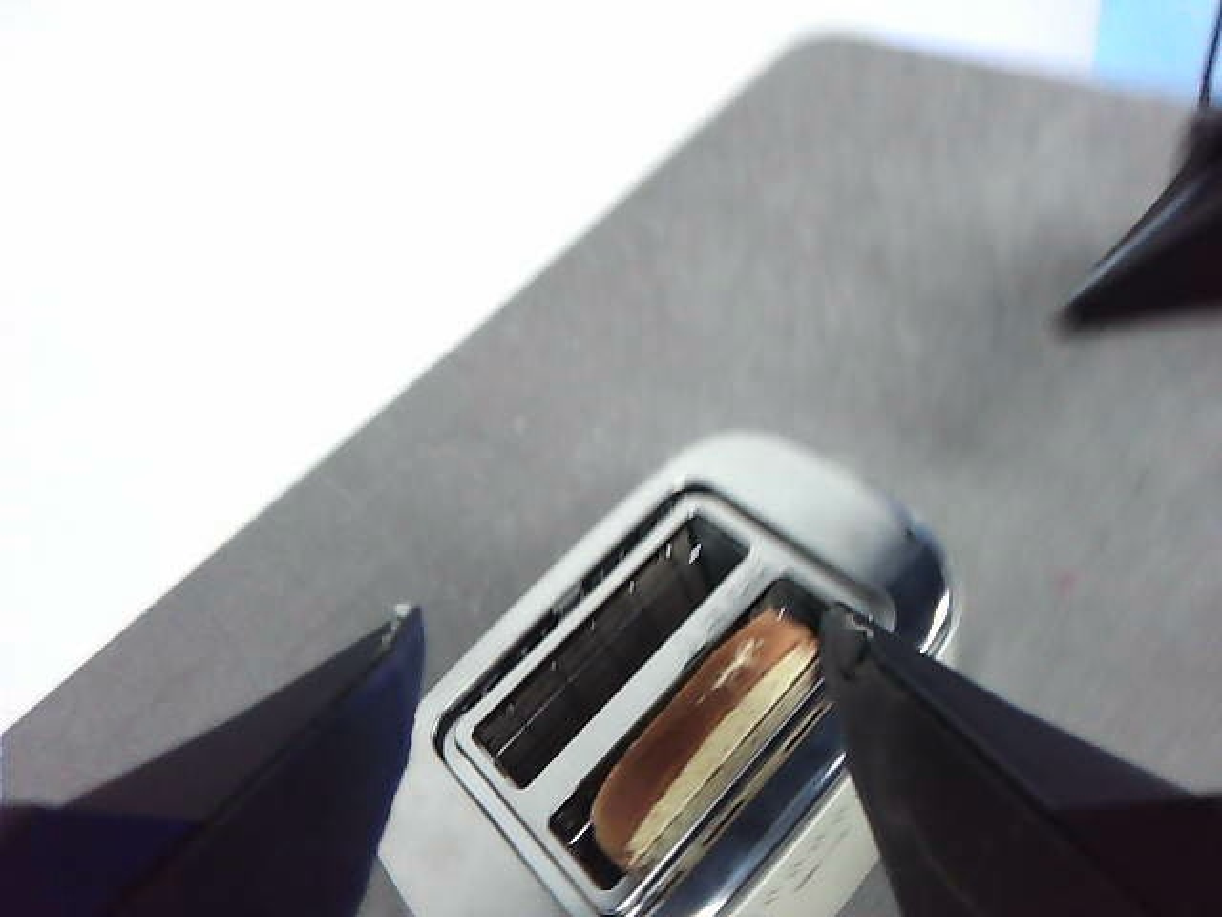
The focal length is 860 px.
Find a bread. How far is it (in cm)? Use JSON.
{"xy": [745, 688], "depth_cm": 29.5}
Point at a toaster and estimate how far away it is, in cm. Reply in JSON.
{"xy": [749, 526], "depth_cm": 39.1}
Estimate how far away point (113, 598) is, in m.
0.68
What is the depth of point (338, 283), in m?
0.70
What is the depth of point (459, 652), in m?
0.60
